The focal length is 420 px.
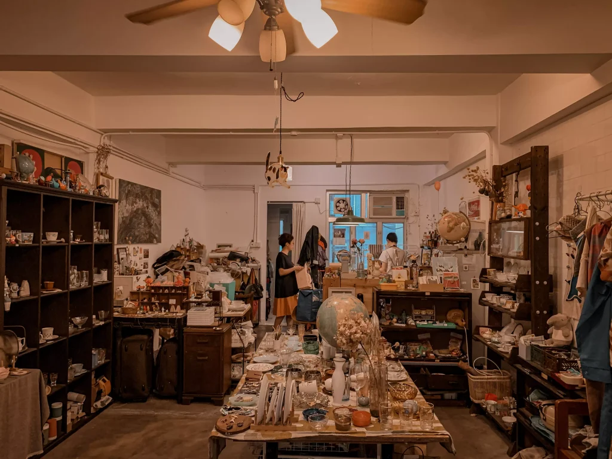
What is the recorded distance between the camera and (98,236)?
459cm

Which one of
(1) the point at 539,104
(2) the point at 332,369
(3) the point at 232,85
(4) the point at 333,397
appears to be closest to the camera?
(4) the point at 333,397

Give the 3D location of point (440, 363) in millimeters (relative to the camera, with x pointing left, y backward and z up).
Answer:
(-1552, -4840, -1546)

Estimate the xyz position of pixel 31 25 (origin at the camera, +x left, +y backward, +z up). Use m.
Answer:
(1.88, -2.88, 1.40)

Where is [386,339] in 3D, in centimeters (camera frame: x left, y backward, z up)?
(-101, -524, -137)

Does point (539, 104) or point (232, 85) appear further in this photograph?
point (232, 85)

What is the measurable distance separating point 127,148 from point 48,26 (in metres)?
2.85

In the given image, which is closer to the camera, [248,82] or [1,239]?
[1,239]

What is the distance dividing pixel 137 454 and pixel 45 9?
11.7 feet

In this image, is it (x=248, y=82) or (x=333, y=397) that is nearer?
(x=333, y=397)

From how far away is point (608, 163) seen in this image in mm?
3113

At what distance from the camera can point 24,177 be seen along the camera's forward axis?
11.5ft

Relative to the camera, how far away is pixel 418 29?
290cm

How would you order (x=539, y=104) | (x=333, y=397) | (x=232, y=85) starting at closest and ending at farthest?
(x=333, y=397) → (x=539, y=104) → (x=232, y=85)

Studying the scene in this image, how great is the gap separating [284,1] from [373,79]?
7.74 feet

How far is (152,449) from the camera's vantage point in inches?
148

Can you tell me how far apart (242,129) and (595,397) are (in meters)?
4.11

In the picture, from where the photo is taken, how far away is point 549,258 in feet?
13.2

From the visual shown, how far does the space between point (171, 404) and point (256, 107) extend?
11.6ft

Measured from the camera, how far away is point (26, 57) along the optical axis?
9.66 ft

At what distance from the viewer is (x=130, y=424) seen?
4262 mm

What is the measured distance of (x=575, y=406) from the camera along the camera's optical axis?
2.79 m

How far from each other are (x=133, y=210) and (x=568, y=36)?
523cm
